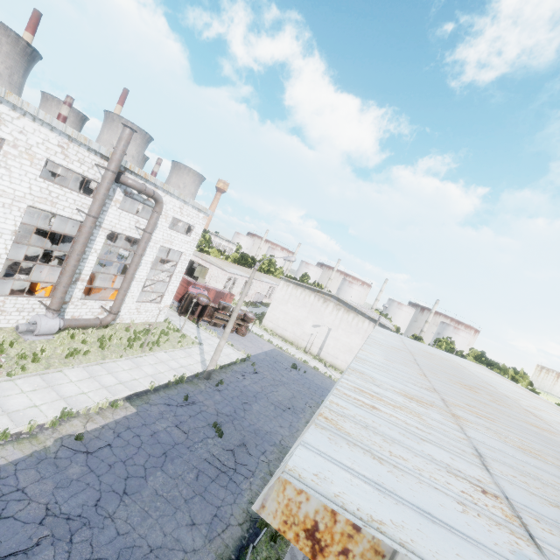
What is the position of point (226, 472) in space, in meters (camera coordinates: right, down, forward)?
(-2.41, 8.59, 12.52)

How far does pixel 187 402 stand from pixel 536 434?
1565 centimetres

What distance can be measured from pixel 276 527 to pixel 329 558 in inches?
12.6

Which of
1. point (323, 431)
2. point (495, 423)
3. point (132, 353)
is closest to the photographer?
point (323, 431)

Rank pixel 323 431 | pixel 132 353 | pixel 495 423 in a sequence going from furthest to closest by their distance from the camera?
pixel 132 353, pixel 495 423, pixel 323 431

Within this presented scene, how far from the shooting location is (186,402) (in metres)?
16.1

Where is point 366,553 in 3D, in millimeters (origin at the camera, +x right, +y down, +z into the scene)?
(450, 1427, 1461)

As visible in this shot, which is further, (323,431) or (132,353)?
(132,353)

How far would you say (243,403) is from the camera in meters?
18.8

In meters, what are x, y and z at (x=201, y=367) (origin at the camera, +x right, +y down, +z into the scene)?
(-5.92, 6.58, 21.17)

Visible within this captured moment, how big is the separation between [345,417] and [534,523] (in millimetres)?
1500

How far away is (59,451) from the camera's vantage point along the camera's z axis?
10156 millimetres

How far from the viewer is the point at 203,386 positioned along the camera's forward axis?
18672 mm

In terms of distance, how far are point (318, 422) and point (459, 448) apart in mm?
1785

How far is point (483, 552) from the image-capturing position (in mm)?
1613

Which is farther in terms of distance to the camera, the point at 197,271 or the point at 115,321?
the point at 197,271

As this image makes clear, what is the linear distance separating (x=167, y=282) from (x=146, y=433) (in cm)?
1477

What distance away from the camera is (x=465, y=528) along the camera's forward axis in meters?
1.76

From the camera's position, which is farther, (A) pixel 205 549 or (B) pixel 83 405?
(B) pixel 83 405

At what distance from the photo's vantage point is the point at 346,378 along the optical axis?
4203 mm

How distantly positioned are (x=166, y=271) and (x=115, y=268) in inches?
695

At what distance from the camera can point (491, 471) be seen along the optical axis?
9.00 ft

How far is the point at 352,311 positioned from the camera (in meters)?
37.4
